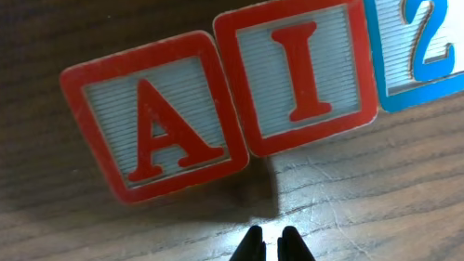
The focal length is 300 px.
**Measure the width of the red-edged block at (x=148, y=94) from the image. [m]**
0.029 meters.

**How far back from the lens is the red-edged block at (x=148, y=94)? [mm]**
58 millimeters.

